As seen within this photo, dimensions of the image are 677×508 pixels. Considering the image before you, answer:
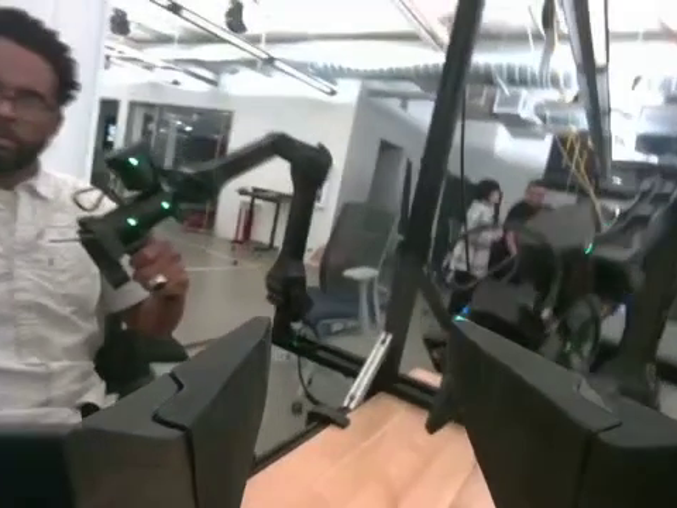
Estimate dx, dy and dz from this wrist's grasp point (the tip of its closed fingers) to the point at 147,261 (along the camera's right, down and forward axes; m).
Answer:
(-0.277, -0.008, 0.526)

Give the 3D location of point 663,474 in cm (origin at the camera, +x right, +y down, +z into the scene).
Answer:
(3.4, 2.3, 4.9)

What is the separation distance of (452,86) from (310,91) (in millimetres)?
4327

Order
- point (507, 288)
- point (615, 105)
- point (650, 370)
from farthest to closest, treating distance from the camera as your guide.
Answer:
point (615, 105)
point (650, 370)
point (507, 288)

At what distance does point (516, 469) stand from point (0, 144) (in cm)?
80.4

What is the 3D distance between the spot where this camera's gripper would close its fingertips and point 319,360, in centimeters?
88.4

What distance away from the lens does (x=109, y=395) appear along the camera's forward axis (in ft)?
2.918

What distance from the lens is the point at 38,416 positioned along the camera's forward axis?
707mm

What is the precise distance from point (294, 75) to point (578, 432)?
203.72 inches

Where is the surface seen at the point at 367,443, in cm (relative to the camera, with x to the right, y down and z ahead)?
(4.3, 28.2, 67.7)

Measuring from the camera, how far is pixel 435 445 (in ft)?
2.347

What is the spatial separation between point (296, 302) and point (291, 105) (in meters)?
4.206

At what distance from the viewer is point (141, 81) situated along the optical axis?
4.829m

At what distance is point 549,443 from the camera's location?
0.068m

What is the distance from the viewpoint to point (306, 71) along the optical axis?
15.854 ft

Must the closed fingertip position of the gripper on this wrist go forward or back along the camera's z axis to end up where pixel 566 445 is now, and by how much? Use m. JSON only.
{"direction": "back", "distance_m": 0.045}

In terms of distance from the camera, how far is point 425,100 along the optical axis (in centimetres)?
478.0

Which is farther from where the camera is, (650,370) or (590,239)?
(650,370)

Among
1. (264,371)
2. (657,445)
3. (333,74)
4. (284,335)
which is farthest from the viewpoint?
(333,74)

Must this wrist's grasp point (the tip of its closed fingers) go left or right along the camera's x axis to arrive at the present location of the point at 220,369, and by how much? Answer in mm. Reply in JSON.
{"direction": "left", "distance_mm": 28}

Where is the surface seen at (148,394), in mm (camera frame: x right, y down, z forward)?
(-28, 21, 66)

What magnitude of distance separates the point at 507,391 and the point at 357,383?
30.47 inches

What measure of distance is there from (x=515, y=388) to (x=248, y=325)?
5.4cm

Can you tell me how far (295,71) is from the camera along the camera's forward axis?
4.820m

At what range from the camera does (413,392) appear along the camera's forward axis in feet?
2.859

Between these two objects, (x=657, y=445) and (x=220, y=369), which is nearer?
(x=657, y=445)
